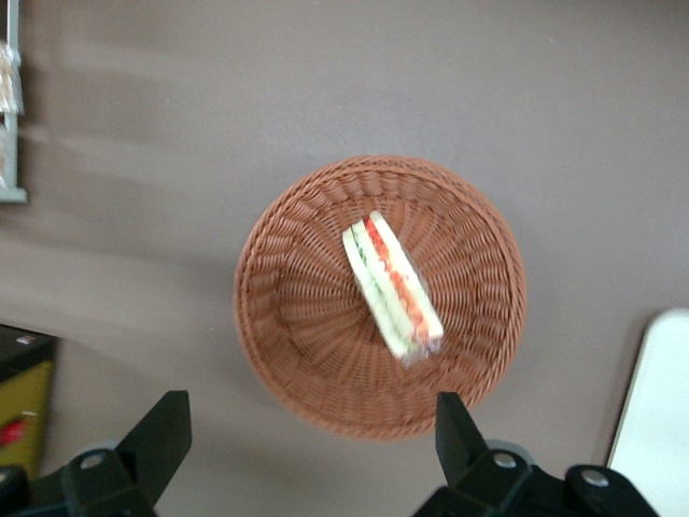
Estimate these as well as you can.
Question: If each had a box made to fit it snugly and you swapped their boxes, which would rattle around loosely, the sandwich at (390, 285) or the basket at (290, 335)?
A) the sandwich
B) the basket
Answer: A

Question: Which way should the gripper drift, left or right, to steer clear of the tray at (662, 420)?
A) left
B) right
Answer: A

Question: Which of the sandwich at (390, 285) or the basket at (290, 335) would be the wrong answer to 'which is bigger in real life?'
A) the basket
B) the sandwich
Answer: B

